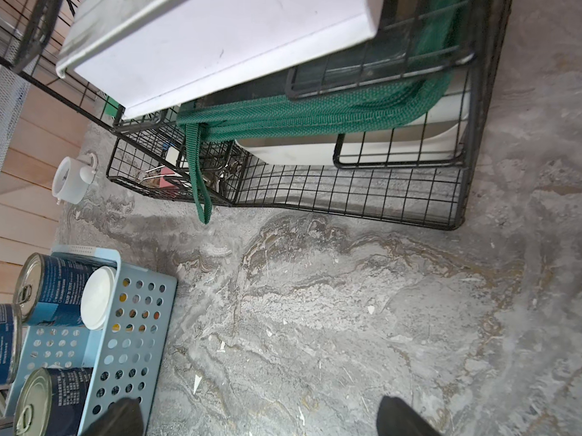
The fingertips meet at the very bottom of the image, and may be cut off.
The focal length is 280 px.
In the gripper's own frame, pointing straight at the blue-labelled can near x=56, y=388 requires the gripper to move down.
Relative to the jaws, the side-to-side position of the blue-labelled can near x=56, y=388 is 19.9 centimetres left.
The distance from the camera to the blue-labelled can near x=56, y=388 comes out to 27.3 centimetres.
